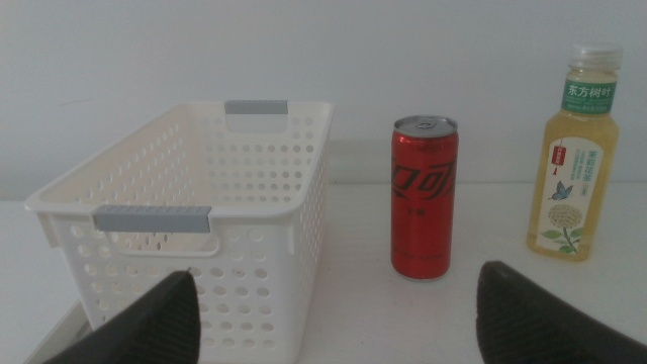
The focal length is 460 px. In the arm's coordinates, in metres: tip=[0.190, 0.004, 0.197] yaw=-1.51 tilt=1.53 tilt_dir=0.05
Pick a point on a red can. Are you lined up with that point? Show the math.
Red can: pixel (426, 135)
Where the gripper would land if it went straight down: below the picture
Offset right in the picture ≈ 0.078 m
Offset up in the picture ≈ 0.245 m
Picture right, in the arm's axes = (cos(yaw), sin(yaw)) = (cos(-1.51), sin(-1.51)) = (0.061, -0.998)
Picture up, in the arm's axes = (-sin(yaw), cos(yaw)) = (0.998, 0.061)
Move = offset right · picture right + offset up · picture up = 0.078 · (0.061, -0.998) + 0.245 · (0.998, 0.061) = (0.249, -0.063) m
New position = tip + move = (0.190, 0.004) + (0.249, -0.063) = (0.439, -0.059) m
Length of the move = √(0.249² + (-0.063)²) = 0.257 m
Lined up (within 0.02 m)? 0.257 ≥ 0.02, so no
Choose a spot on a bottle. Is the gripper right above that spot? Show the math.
Bottle: pixel (580, 132)
Where the gripper would land if it went straight down: below the picture
Offset right in the picture ≈ 0.221 m
Offset up in the picture ≈ 0.281 m
Picture right, in the arm's axes = (cos(yaw), sin(yaw)) = (cos(-1.51), sin(-1.51)) = (0.061, -0.998)
Picture up, in the arm's axes = (-sin(yaw), cos(yaw)) = (0.998, 0.061)
Move = offset right · picture right + offset up · picture up = 0.221 · (0.061, -0.998) + 0.281 · (0.998, 0.061) = (0.294, -0.203) m
New position = tip + move = (0.190, 0.004) + (0.294, -0.203) = (0.484, -0.199) m
Length of the move = √(0.294² + (-0.203)²) = 0.357 m
Lined up (within 0.02 m)? 0.357 ≥ 0.02, so no
